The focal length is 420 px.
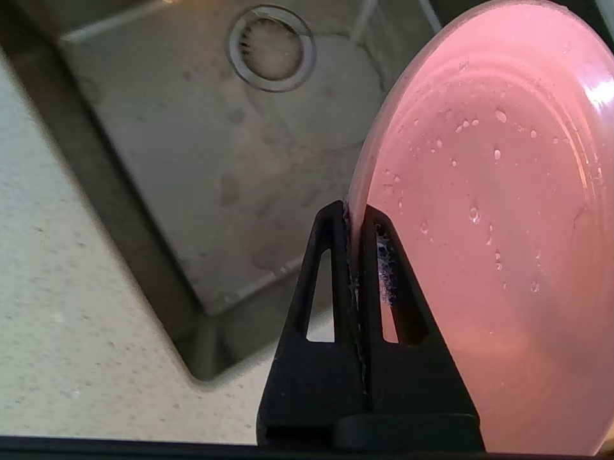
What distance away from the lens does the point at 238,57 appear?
0.522m

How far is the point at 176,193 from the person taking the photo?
49.4cm

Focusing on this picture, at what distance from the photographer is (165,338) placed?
29.9 centimetres

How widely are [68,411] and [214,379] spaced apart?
96mm

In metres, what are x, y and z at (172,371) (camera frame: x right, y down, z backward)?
(-0.096, 0.102, -0.297)

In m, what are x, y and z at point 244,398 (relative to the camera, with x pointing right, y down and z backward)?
(-0.046, 0.125, -0.307)

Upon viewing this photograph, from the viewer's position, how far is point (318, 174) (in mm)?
543

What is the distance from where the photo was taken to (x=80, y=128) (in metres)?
0.433

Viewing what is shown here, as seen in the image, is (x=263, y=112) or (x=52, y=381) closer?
(x=52, y=381)

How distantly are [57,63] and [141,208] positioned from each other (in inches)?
7.06

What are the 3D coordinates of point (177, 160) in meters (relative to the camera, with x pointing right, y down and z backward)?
(-0.153, -0.083, -0.497)

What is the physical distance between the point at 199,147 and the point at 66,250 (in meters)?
0.252

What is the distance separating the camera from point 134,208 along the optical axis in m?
0.473

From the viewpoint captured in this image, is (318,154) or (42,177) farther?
(318,154)

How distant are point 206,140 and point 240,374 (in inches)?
11.90

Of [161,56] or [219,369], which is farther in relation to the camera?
[161,56]

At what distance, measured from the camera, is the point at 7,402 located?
26.8cm

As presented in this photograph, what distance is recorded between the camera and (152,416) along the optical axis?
29.1cm

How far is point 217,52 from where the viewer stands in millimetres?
515

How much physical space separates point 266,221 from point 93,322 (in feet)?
0.875

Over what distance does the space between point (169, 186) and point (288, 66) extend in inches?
8.48
